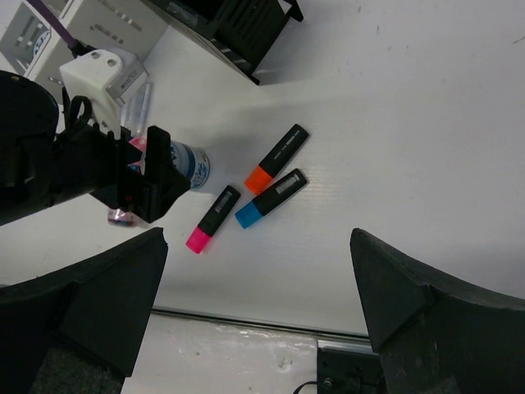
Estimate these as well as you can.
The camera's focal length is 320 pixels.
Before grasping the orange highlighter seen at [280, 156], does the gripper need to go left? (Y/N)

N

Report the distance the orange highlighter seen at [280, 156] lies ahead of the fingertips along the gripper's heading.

22.0 cm

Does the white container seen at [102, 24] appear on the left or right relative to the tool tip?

Left

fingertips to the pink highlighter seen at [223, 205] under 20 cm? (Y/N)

N

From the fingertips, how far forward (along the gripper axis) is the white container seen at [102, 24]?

36.4 cm

